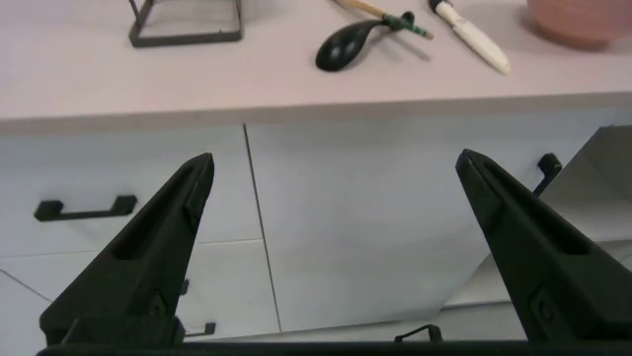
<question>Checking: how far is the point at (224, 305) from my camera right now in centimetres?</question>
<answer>60.2 cm</answer>
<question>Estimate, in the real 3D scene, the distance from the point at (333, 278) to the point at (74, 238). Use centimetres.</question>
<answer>38.2 cm</answer>
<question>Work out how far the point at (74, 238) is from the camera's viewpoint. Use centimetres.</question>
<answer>41.0 cm</answer>
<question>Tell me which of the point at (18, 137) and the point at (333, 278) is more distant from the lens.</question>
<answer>the point at (333, 278)</answer>
